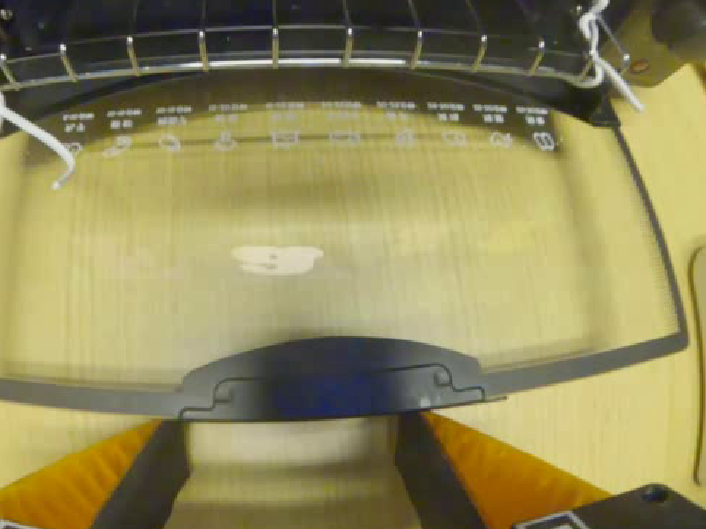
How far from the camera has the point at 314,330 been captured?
0.174 meters

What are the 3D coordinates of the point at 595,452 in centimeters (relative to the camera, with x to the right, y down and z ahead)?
(11.4, 9.9, 17.7)

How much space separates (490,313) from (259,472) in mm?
114

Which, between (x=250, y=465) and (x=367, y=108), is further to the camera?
(x=367, y=108)

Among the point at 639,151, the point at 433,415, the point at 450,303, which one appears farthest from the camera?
the point at 639,151

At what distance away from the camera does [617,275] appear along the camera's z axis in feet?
0.657

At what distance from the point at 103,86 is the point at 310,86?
0.094 meters

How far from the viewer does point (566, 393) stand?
0.183 meters

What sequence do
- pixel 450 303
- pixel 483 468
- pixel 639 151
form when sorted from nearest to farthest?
pixel 483 468 → pixel 450 303 → pixel 639 151

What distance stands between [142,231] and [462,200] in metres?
0.135

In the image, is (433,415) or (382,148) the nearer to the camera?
(433,415)

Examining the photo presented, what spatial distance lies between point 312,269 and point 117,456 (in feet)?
0.344

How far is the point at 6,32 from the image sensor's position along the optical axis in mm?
118

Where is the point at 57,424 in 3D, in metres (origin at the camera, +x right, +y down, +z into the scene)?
(-0.113, 0.077, 0.149)

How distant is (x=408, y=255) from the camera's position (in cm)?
18.7

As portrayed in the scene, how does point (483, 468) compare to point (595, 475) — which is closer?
point (483, 468)

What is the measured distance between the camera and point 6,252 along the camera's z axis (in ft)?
0.531

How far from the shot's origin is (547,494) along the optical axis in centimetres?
9.7

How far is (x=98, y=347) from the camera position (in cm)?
15.9

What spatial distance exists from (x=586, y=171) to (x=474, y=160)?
0.065 metres

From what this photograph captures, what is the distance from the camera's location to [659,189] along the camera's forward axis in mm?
218

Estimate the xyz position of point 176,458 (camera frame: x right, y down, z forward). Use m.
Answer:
(-0.057, 0.077, 0.139)

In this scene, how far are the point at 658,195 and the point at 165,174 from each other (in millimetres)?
252
